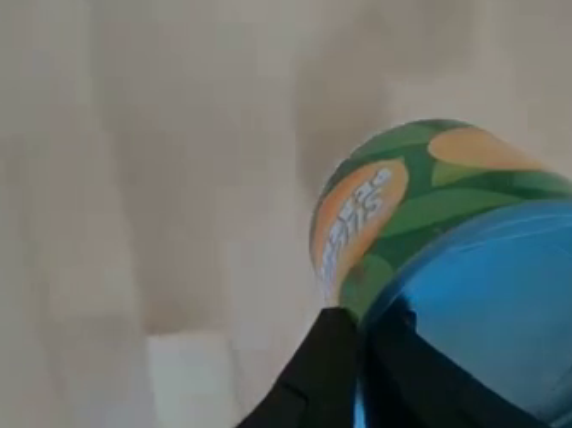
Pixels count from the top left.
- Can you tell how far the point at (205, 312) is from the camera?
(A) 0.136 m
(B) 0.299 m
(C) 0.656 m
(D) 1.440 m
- (B)
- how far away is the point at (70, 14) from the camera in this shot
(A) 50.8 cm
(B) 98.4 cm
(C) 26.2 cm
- (C)
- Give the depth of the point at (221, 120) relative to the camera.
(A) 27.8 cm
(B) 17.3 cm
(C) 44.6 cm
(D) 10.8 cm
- (A)
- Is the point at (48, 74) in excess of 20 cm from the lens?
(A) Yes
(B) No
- (A)
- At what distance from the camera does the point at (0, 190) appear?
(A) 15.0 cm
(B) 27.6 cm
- (B)
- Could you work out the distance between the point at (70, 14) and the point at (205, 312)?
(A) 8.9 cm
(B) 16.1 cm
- (B)
